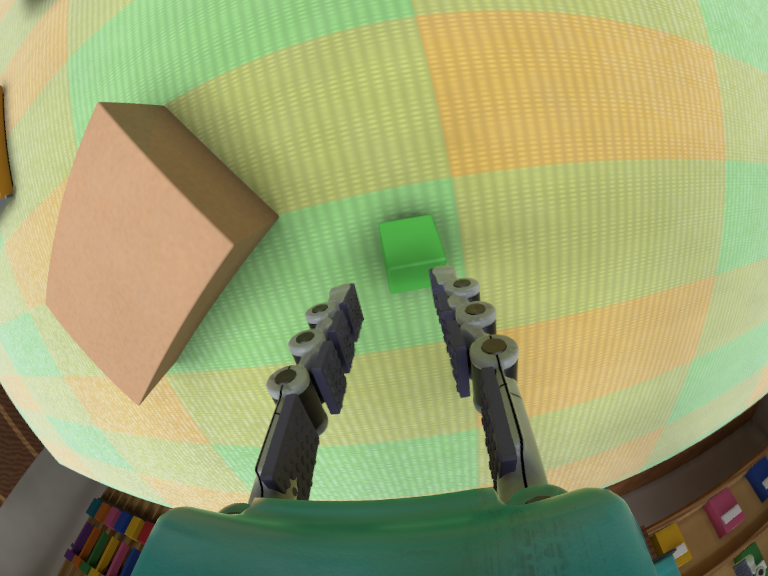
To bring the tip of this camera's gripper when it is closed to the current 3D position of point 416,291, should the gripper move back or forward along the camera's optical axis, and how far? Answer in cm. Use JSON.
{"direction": "forward", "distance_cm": 10.1}

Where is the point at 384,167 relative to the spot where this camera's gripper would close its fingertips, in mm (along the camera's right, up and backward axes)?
(-5, 96, -63)

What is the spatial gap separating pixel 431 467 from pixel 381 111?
0.380 meters

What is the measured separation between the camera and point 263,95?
7.52 inches

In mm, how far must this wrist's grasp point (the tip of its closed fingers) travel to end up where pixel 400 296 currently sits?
104

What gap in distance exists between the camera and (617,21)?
0.470 ft

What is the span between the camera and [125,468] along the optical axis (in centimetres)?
45.1

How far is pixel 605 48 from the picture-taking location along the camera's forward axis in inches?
6.19

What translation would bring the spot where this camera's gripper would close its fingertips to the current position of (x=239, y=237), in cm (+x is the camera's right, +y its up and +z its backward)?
(-8.8, 4.0, -1.9)

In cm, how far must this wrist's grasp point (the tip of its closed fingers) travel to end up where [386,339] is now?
12.5

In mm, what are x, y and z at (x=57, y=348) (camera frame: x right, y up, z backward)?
(-538, -100, -318)

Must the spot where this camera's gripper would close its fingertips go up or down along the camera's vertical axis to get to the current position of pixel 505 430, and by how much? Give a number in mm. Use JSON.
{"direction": "down", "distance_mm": 20}

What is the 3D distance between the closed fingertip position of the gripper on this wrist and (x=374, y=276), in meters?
0.100

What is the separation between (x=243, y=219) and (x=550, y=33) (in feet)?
0.852

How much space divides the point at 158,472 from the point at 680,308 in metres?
0.850

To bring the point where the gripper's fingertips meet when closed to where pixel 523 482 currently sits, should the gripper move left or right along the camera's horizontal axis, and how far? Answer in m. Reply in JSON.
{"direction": "right", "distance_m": 0.025}

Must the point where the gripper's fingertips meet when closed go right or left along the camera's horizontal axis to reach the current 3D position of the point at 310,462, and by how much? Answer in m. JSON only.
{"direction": "left", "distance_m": 0.028}

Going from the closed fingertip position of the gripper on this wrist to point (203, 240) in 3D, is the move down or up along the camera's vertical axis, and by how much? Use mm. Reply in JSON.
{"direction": "up", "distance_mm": 38}

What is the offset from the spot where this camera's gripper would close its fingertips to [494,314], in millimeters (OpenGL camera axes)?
(34, 2, 42)

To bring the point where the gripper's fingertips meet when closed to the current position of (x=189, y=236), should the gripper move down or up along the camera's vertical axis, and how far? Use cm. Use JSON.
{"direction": "up", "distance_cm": 4.1}
